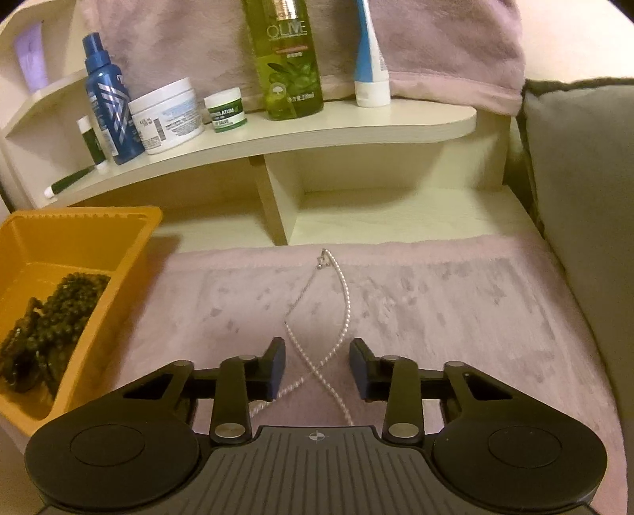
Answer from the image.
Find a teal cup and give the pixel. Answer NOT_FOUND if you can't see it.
NOT_FOUND
